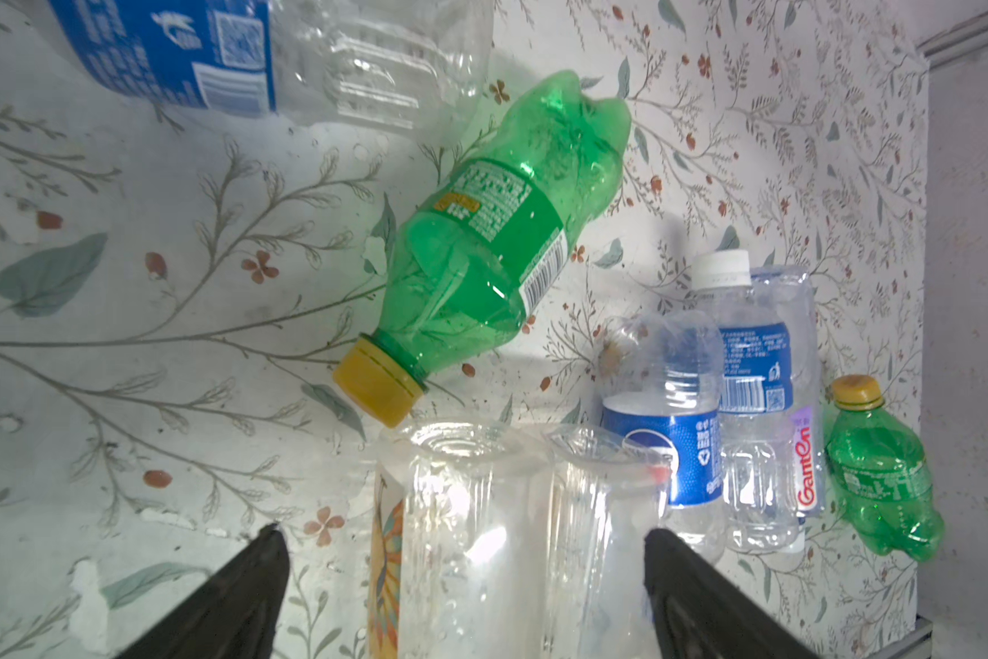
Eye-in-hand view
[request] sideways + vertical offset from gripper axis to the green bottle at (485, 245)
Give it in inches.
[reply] 0.1 inches right, then 2.2 inches up.
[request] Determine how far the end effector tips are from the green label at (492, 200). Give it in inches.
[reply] 4.0 inches.
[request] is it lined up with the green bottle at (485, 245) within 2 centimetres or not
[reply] No.
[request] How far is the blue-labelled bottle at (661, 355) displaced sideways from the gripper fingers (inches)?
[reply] 3.7 inches right.
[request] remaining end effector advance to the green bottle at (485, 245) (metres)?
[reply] 0.064 metres.
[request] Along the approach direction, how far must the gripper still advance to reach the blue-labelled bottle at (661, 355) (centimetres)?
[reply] 10.6 centimetres.
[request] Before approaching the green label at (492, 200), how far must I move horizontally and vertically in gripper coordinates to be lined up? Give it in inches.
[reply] 0.2 inches right, then 2.7 inches up.
